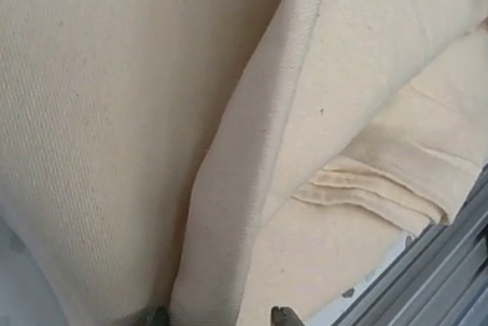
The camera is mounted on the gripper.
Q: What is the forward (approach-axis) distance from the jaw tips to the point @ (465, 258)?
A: Approx. 0.20m
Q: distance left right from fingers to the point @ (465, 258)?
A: Right by 0.18m
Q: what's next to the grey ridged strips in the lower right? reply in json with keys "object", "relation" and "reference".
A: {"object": "cream fabric", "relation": "next to", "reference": "grey ridged strips"}
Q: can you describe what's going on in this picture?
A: a big piece of cream-colored fabric fills most of the view, with a thick fold running down the middle and some bunched-up wrinkles on the right. there are grey metallic-looking strips in the lower right corner. two dark tips poke in at the bottom edge, likely the gripper's fingers.
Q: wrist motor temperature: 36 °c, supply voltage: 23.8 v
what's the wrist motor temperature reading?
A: the wrist motor is at 36 °c.
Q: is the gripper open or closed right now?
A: it looks open, since there's a gap between the two dark tips at the bottom.
